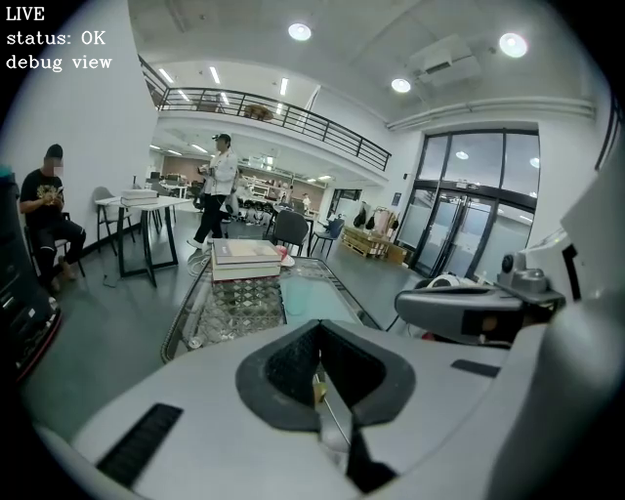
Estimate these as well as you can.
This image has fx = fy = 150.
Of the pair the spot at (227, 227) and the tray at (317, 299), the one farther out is the spot at (227, 227).
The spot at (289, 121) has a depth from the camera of 3.59 m.
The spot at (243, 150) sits 4.42 m from the camera.
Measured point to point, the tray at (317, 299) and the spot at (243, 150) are 5.95 m apart.
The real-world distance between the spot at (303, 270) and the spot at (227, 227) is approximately 2.97 m.
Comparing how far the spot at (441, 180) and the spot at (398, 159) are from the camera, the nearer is the spot at (441, 180).
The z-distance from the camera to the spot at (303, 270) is 0.75 m.
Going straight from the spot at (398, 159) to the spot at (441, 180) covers 1.78 m.
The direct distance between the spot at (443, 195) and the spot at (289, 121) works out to 4.98 m.
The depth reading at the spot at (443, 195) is 3.23 m.
